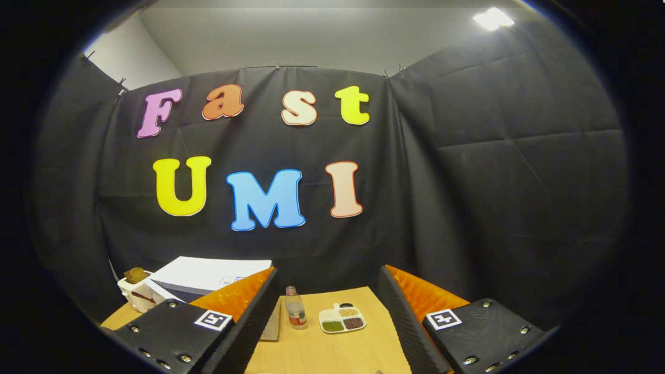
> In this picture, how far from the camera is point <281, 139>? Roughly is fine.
Roughly 88 centimeters from the viewpoint.
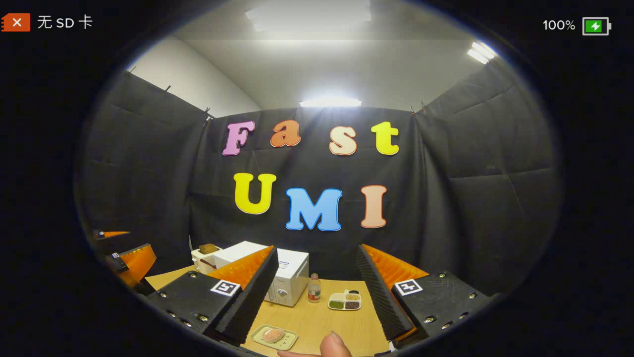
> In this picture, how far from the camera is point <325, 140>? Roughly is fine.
Roughly 101 centimeters from the viewpoint.
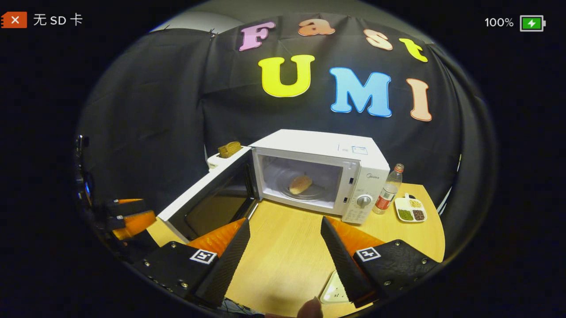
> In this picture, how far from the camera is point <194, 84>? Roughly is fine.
Roughly 67 centimeters from the viewpoint.
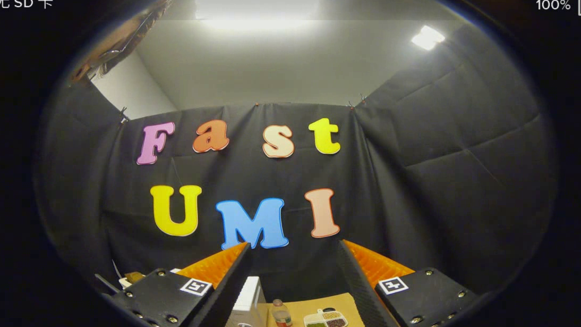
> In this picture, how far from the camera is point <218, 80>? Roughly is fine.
Roughly 202 centimeters from the viewpoint.
